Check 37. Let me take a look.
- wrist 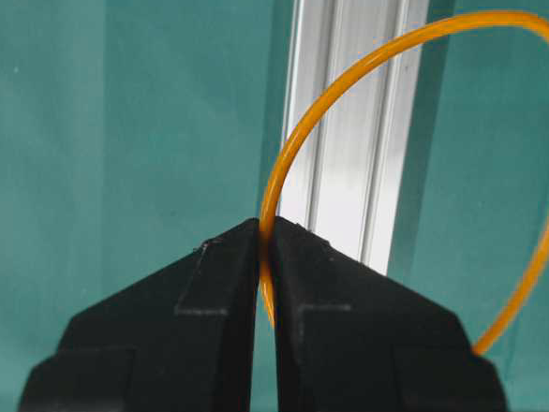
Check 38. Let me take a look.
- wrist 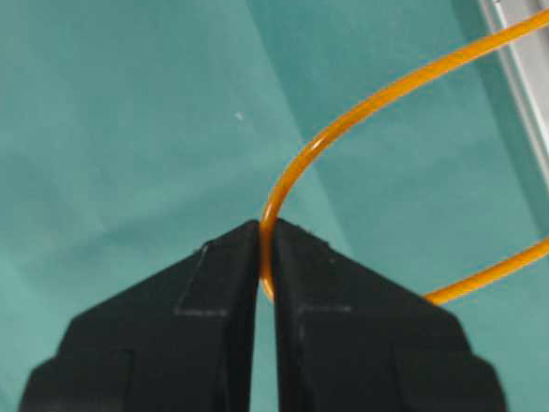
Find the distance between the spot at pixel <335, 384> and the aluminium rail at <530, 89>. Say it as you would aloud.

twenty centimetres

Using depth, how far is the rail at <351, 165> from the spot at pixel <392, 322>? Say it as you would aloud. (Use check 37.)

twenty-two centimetres

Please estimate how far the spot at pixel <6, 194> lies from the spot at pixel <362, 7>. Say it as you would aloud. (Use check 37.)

twenty centimetres

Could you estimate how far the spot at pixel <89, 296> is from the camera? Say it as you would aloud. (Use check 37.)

thirty-five centimetres

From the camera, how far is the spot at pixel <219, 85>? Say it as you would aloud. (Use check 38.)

twenty-eight centimetres

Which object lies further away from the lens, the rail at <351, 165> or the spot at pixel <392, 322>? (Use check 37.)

the rail at <351, 165>

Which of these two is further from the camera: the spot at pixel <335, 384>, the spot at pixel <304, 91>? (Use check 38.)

the spot at pixel <304, 91>

